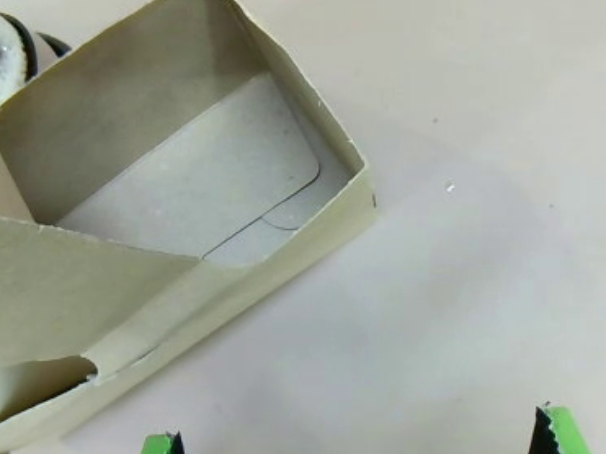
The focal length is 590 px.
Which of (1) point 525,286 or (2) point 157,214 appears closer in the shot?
(1) point 525,286

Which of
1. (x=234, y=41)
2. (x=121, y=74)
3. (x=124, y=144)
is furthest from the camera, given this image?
(x=124, y=144)

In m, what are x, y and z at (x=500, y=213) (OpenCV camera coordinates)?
(0.081, -0.007, 0.236)

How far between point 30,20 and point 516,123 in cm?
26.1

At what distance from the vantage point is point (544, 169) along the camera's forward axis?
0.772 feet

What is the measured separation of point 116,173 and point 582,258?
0.208m

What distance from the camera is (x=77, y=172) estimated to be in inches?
9.49

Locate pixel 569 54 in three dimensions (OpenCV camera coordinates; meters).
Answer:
(0.118, -0.080, 0.241)

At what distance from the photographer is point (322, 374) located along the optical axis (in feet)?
0.782

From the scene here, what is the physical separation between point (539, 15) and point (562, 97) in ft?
0.137

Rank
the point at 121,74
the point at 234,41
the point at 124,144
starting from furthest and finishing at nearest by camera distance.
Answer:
the point at 124,144 > the point at 234,41 > the point at 121,74

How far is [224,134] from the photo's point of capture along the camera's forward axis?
26.3 cm

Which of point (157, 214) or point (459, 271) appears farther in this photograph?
point (157, 214)

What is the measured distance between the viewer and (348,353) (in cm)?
23.8

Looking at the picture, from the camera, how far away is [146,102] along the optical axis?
0.227 metres

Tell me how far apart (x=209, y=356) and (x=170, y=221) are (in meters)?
0.063

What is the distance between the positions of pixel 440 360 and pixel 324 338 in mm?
49

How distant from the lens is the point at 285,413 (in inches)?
9.38

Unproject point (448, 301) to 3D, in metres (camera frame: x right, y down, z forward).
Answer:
(0.059, 0.030, 0.234)

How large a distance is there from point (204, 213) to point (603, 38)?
19.9 centimetres

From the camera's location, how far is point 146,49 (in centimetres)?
19.6

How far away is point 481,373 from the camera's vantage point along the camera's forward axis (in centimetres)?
22.7

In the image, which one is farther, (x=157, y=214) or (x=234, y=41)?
(x=157, y=214)
